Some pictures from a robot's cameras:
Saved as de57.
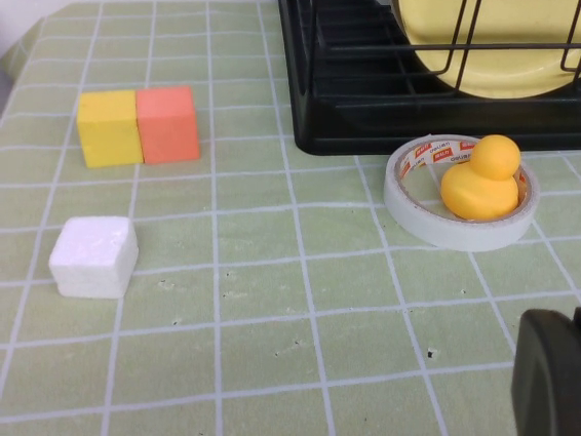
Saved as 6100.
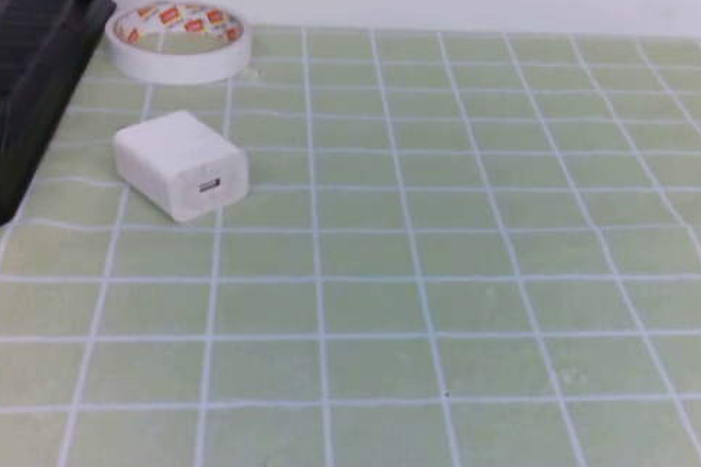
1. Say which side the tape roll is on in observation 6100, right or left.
left
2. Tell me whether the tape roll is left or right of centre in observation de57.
right
